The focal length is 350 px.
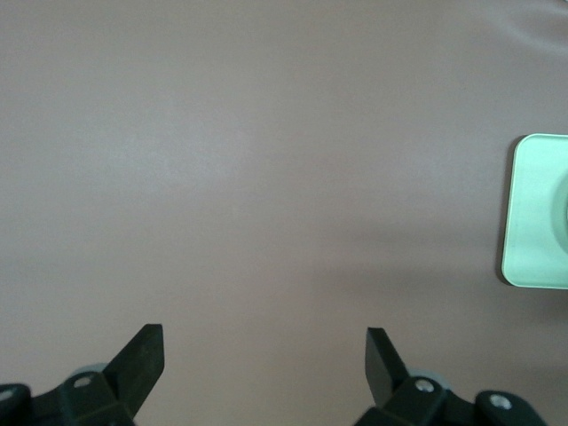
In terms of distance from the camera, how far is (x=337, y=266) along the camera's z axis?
60.3cm

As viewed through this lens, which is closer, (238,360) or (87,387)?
(87,387)

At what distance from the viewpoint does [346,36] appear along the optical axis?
0.57 metres

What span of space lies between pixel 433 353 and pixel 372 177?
1.108 ft

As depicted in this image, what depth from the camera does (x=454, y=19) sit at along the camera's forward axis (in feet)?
1.88

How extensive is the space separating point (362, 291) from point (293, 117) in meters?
0.33

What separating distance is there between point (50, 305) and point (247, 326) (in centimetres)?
35.0

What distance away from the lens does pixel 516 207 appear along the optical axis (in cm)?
59.6

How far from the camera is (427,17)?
57.2 centimetres

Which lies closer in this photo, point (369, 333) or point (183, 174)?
point (369, 333)

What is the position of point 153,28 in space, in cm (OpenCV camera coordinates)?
(-22.1, -31.3, 56.8)

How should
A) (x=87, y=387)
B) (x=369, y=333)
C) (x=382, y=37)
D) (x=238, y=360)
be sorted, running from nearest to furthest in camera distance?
(x=87, y=387)
(x=369, y=333)
(x=382, y=37)
(x=238, y=360)

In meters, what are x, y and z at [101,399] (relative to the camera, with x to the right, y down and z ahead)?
(-0.051, 0.051, 0.095)

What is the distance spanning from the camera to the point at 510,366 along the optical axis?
621 mm

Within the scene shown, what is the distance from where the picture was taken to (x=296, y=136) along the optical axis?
1.918 ft

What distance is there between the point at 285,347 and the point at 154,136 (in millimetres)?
432

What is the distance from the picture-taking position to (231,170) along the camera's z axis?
1.929 ft

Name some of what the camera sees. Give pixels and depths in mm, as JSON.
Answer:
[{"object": "tray", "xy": [536, 213], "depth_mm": 597}]
